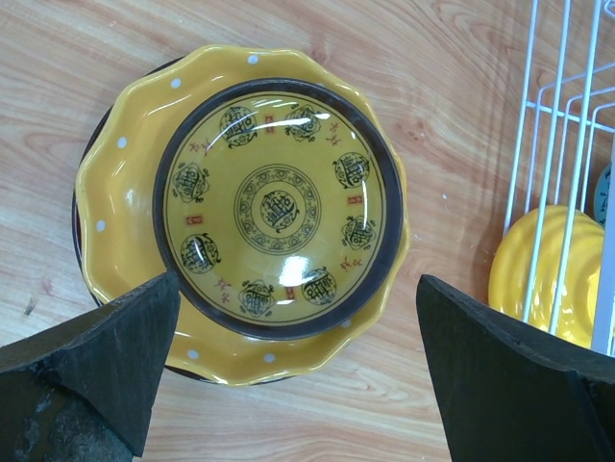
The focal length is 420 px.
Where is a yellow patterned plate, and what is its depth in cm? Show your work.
Position in the image: (241, 192)
Edge pixels: (231, 48), (253, 382)
Span in the image = √((253 - 231)² + (382 - 48)²) = 335 px
Physical span ≈ 19.0 cm
Distance = focal length × physical span / span in the image = 420 × 19.0 / 335 = 23.8 cm
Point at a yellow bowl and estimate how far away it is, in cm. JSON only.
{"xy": [513, 255], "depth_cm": 29.5}
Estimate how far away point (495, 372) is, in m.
0.091
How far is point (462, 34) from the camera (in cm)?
32.6
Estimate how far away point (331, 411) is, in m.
0.296
